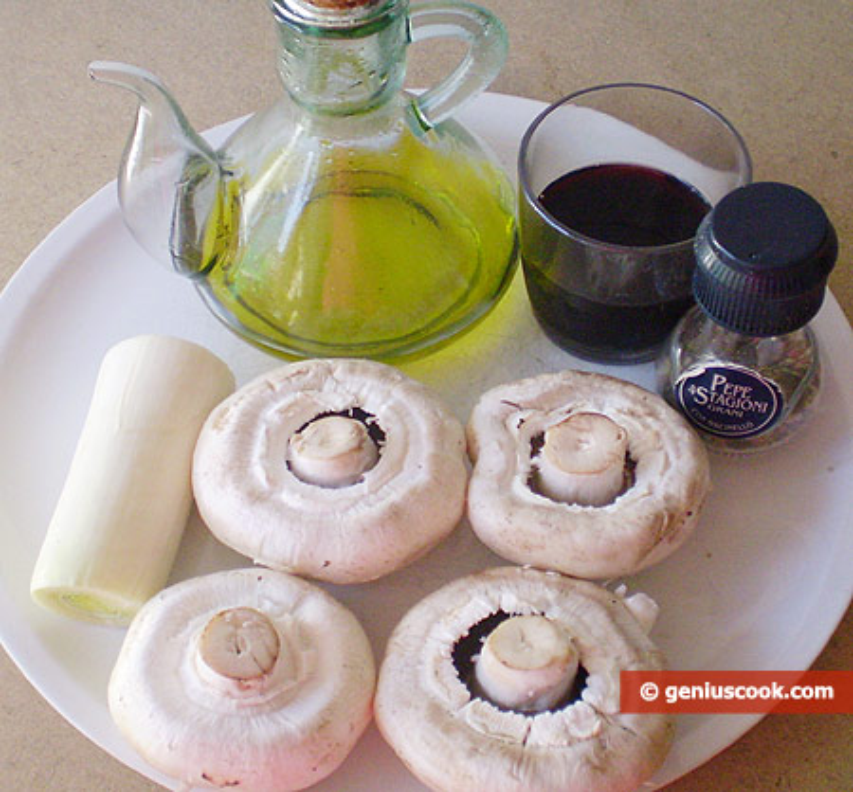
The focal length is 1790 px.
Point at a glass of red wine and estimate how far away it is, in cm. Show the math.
Position in the image: (620, 213)
Edges: (580, 357), (654, 86)
Size in pixels = √((654 - 580)² + (357 - 86)²) = 281 px
True size ≈ 8.8 cm
Depth = focal length · true size / size in pixels = 1790 · 8.8 / 281 = 56.1 cm
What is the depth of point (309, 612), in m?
0.503
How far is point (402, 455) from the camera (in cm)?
52.1
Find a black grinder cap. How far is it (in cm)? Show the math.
Position in the image: (764, 260)
Edges: (738, 330), (791, 186)
Size in pixels = √((791 - 738)² + (330 - 186)²) = 153 px
True size ≈ 4.2 cm
Depth = focal length · true size / size in pixels = 1790 · 4.2 / 153 = 49.1 cm
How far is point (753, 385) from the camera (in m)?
0.528
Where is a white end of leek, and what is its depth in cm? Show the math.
Position in the image: (129, 480)
Edges: (80, 616), (179, 340)
Size in pixels = √((179 - 80)² + (616 - 340)²) = 293 px
True size ≈ 8.6 cm
Depth = focal length · true size / size in pixels = 1790 · 8.6 / 293 = 52.5 cm
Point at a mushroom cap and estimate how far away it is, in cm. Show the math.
Position in the image: (326, 512)
Edges: (194, 472), (467, 474)
Size in pixels = √((467 - 194)² + (474 - 472)²) = 273 px
True size ≈ 7.9 cm
Depth = focal length · true size / size in pixels = 1790 · 7.9 / 273 = 51.8 cm
